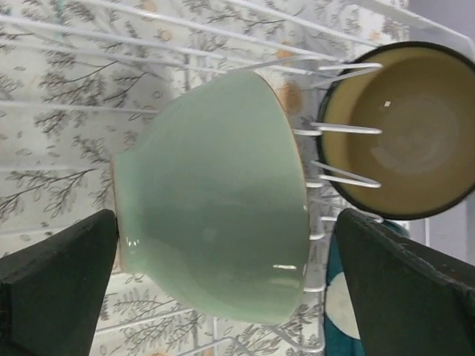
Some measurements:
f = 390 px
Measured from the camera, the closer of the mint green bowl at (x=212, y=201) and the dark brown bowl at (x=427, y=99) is the mint green bowl.
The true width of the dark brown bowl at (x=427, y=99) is 0.121 m.
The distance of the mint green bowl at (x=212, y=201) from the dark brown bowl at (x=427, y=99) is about 0.226 m.
